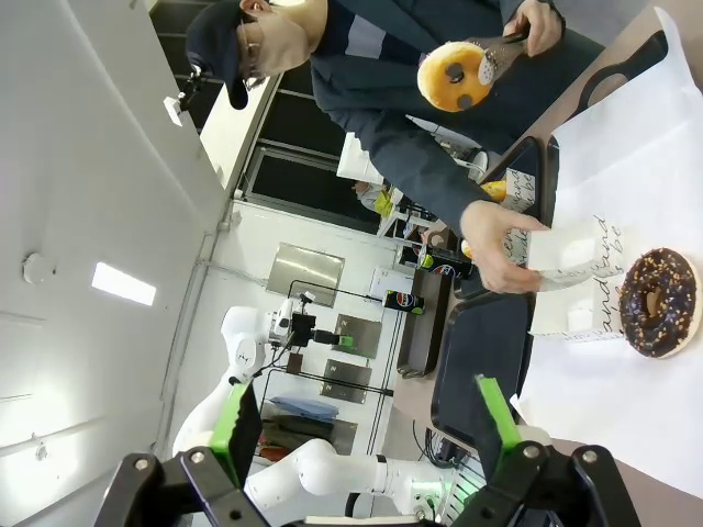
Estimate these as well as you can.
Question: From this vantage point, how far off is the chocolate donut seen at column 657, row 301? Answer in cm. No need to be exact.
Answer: Approx. 28cm

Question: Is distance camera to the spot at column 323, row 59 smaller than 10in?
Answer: No

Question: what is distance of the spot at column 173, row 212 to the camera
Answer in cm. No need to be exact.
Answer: Approx. 269cm

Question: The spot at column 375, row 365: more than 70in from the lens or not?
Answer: Yes

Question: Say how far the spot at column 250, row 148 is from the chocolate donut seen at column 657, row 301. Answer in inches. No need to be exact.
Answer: Approx. 158in

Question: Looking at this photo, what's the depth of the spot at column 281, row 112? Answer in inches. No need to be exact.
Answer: Approx. 155in

